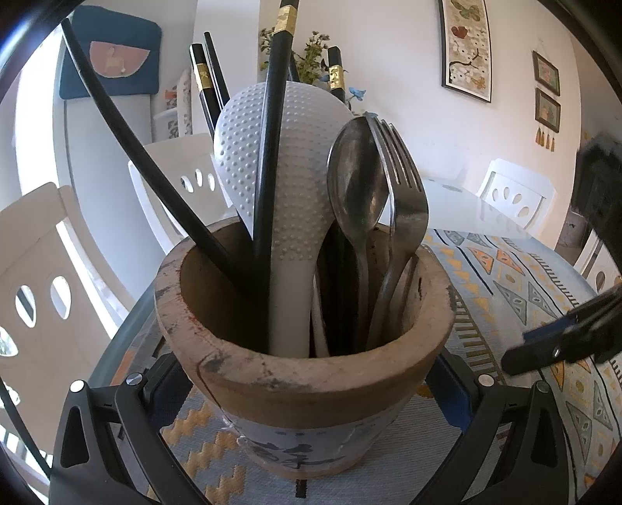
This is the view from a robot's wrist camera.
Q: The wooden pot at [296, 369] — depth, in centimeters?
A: 3.9
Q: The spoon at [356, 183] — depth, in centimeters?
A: 8.3
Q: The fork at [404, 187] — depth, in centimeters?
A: 7.4
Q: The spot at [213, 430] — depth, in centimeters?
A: 12.1
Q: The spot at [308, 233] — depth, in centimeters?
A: 9.0
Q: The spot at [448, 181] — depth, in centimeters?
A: 85.7
